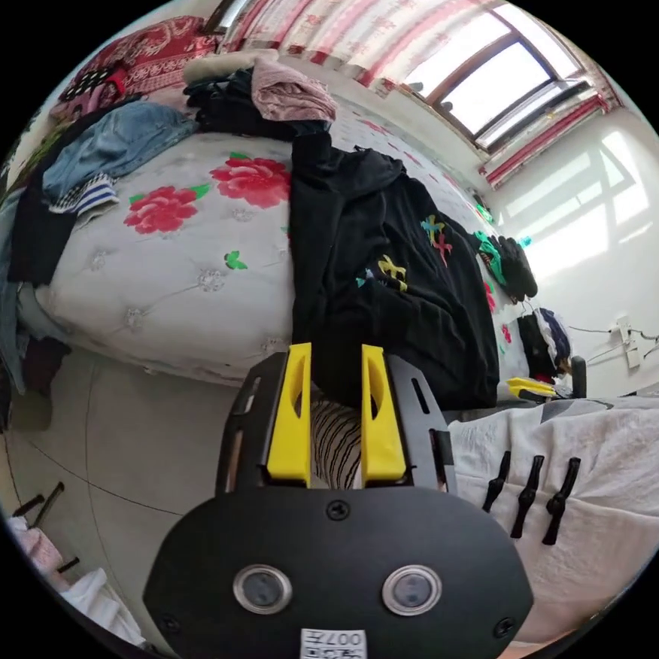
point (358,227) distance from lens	0.39 m
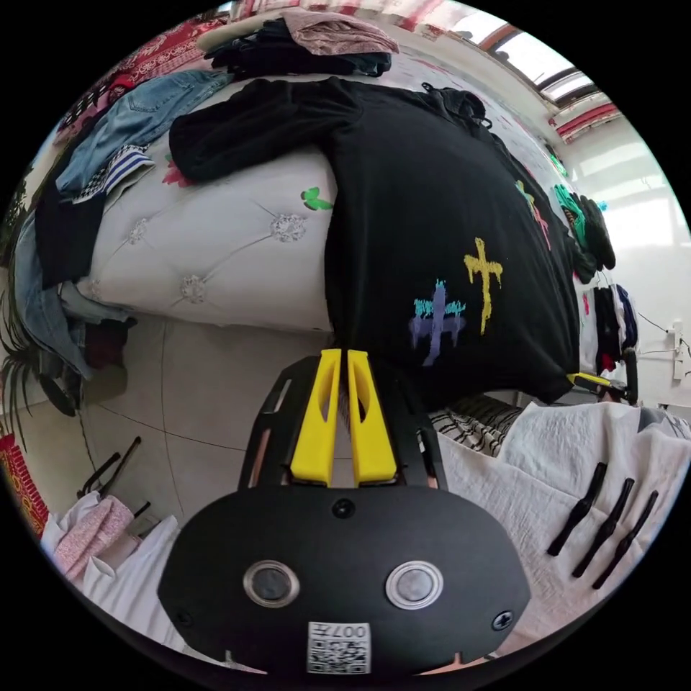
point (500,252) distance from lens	0.22 m
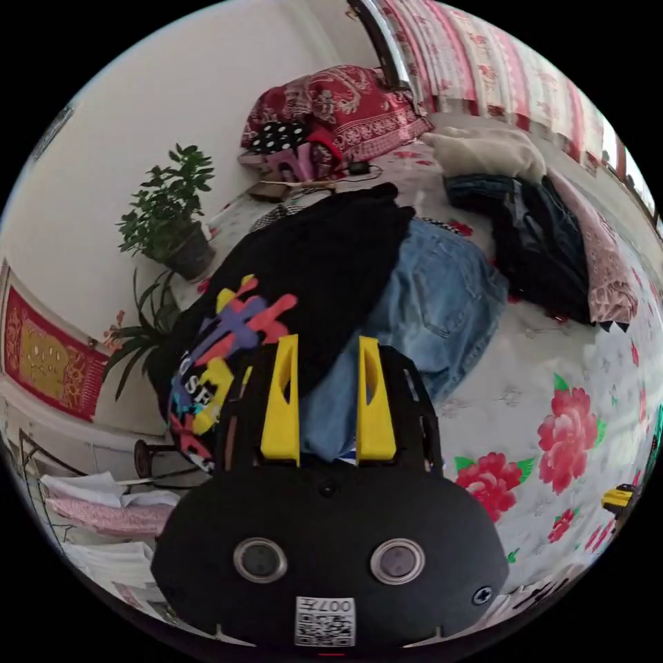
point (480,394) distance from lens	0.29 m
